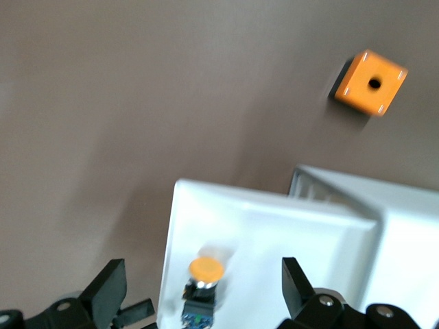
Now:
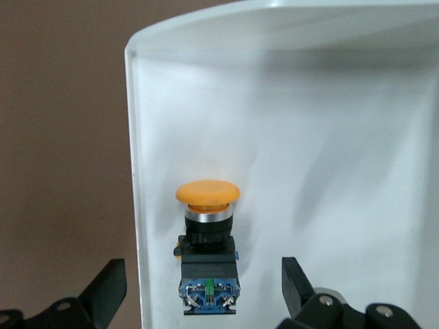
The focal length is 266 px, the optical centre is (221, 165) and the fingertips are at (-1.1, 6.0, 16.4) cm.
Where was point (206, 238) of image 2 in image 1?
[201, 294]
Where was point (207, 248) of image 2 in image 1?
[200, 299]
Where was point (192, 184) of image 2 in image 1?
[198, 263]
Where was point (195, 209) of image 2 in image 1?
[198, 278]
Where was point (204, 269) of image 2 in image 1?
[196, 309]
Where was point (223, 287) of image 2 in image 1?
[204, 320]
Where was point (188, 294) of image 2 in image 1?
[185, 320]
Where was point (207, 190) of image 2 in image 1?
[206, 270]
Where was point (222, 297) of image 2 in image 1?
[203, 325]
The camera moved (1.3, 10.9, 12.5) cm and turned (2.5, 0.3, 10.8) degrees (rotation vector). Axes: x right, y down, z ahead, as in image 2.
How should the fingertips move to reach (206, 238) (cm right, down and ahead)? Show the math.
Same point in image 1: (201, 294)
Lens distortion: small
Corrected for the turn = (201, 294) rotated by (-2.5, -0.3, -10.8) degrees = (225, 310)
Disparity in y = 310 - 238 = 72 px
Pixels from centre = 310 - 165 = 145 px
Depth = (focal length * move down - pixels from centre * move ahead) / disparity = (266 * 10.9 - 145 * 12.5) / 72 = (2899.4 - 1812.5) / 72 = 1086.9 / 72 = 15.1 cm
Right of the camera = (x - centre x) * depth / focal length = (206 - 221) * 15.1 / 266 = -0.9 cm
Down from the camera = (y - centre y) * depth / focal length = (238 - 165) * 15.1 / 266 = 4.1 cm
Offset = (right, down, depth) - fingertips = (-0.9, 4.1, 15.1) - (-1.1, 6.0, 16.4) = (0.2, -1.9, -1.3) cm
Between the fingers? no
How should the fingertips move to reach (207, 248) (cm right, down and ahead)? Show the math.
Same point in image 1: (200, 299)
Lens distortion: small
Corrected for the turn = (200, 299) rotated by (-2.5, -0.3, -10.8) degrees = (225, 316)
Disparity in y = 316 - 248 = 68 px
Pixels from centre = 316 - 165 = 151 px
Depth = (focal length * move down - pixels from centre * move ahead) / disparity = (266 * 10.9 - 151 * 12.5) / 68 = (2899.4 - 1887.5) / 68 = 1011.9 / 68 = 14.9 cm
Right of the camera = (x - centre x) * depth / focal length = (207 - 221) * 14.9 / 266 = -0.8 cm
Down from the camera = (y - centre y) * depth / focal length = (248 - 165) * 14.9 / 266 = 4.6 cm
Offset = (right, down, depth) - fingertips = (-0.8, 4.6, 14.9) - (-1.1, 6.0, 16.4) = (0.3, -1.4, -1.5) cm
Between the fingers? maybe
